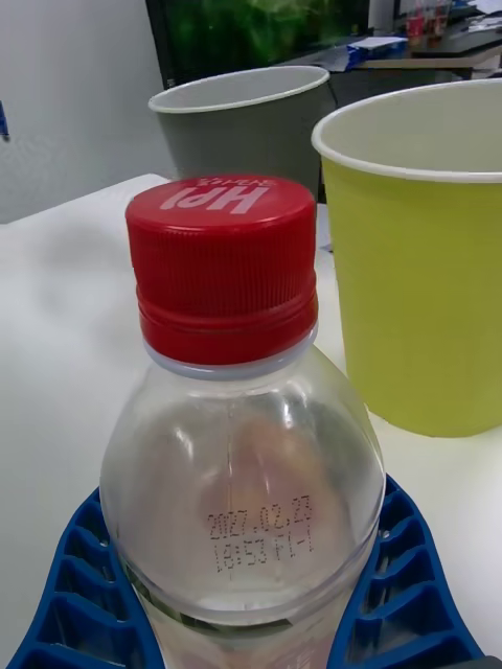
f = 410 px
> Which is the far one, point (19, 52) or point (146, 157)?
Point (146, 157).
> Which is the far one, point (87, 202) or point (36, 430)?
Point (87, 202).
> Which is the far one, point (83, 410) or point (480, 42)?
Point (480, 42).
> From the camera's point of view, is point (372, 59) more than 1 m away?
Yes.
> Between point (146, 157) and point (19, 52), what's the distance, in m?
Roughly 0.62 m.
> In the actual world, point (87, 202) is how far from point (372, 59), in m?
Roughly 1.73 m.
